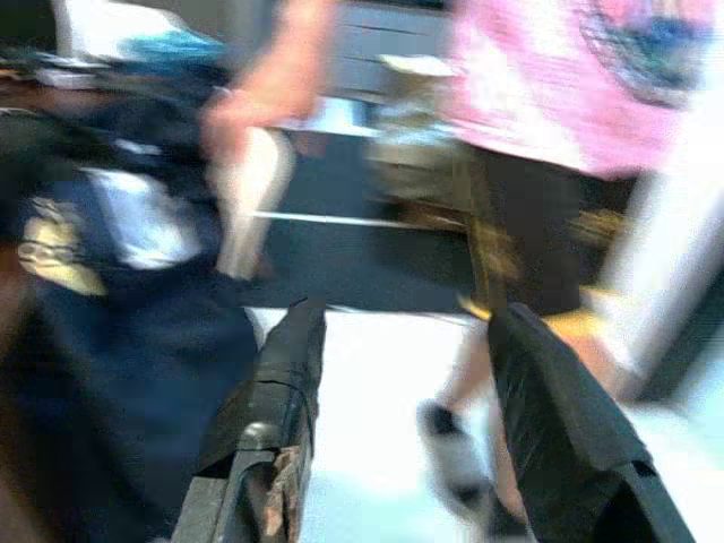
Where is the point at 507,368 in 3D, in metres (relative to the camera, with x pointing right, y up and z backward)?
(0.028, -0.020, -0.090)

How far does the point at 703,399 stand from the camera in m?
0.985

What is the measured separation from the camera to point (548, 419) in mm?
72

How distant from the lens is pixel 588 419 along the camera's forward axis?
67 mm

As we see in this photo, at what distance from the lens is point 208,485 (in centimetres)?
6.1

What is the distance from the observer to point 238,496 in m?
0.060

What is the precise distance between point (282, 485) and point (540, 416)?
4.2cm

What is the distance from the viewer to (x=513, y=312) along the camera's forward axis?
99 millimetres

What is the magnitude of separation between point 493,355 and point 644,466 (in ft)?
0.125

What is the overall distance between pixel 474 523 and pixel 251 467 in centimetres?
95.9

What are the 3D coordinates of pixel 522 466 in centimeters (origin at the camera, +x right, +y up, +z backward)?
(2.8, -3.5, -8.0)

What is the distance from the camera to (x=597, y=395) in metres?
0.073

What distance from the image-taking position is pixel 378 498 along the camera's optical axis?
0.886 m

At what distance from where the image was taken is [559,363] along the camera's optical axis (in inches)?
3.06

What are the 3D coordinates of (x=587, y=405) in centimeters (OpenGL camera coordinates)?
(3.4, -2.1, -7.0)
